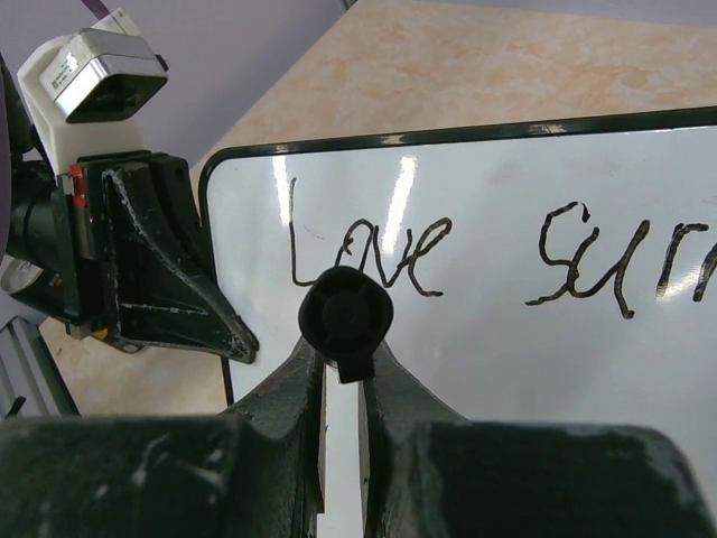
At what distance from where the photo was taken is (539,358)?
175 millimetres

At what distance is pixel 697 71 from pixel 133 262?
1.650 ft

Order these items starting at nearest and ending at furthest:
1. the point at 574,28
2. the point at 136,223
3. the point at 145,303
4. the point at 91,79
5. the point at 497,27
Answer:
the point at 91,79, the point at 136,223, the point at 145,303, the point at 574,28, the point at 497,27

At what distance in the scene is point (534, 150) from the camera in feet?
0.528

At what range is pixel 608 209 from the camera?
0.154 metres

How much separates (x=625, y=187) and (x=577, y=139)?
0.92 inches

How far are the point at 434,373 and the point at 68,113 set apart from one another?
21.3cm

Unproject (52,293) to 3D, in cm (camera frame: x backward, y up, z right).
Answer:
(-39.0, -1.8, -27.5)

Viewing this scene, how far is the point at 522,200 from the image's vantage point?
0.166 metres

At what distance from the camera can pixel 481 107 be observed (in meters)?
0.485

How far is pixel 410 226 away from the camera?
0.189 metres

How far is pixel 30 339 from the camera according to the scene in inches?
22.97

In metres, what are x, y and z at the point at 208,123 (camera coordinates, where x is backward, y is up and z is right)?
(-0.688, 0.234, -0.235)

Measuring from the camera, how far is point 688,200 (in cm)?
14.3

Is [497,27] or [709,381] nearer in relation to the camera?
[709,381]

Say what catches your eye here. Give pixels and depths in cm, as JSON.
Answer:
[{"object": "whiteboard", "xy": [504, 381], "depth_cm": 18.5}]

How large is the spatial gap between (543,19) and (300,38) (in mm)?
393

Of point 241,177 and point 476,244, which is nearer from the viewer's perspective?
point 476,244
